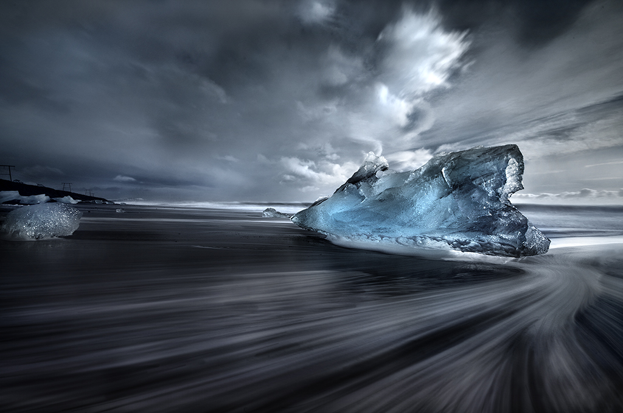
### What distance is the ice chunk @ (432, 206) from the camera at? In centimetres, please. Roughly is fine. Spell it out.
Two hundred ninety-four centimetres.

